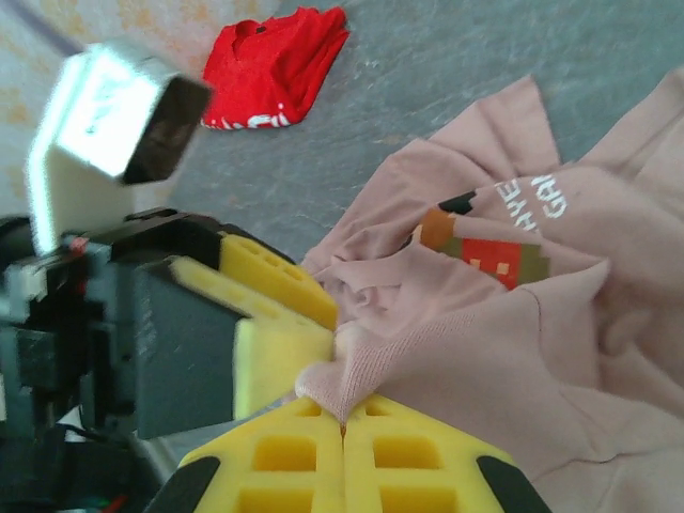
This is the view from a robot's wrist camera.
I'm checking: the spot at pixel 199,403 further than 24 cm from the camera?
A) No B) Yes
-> A
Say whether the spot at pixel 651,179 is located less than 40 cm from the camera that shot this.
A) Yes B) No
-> A
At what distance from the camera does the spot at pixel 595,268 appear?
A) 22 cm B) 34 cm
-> A
